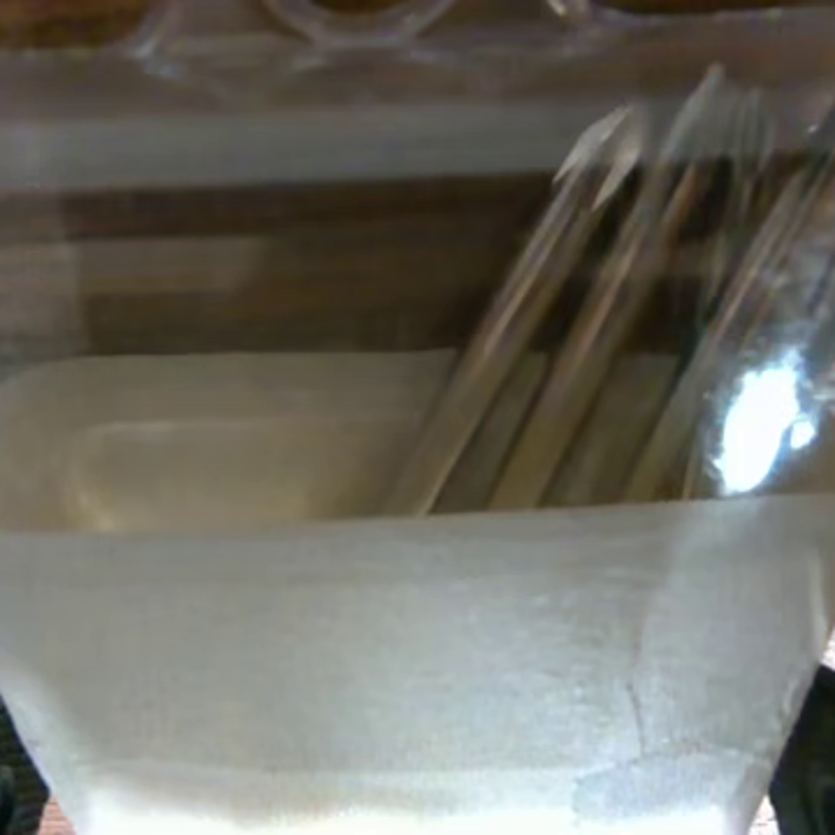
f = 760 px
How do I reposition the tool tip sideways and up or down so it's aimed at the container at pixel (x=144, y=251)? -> 22 mm left, 57 mm up
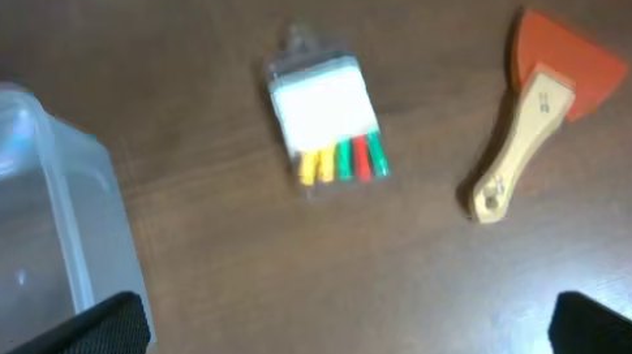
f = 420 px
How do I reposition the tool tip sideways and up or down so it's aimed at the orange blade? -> 170 mm right, 11 mm up
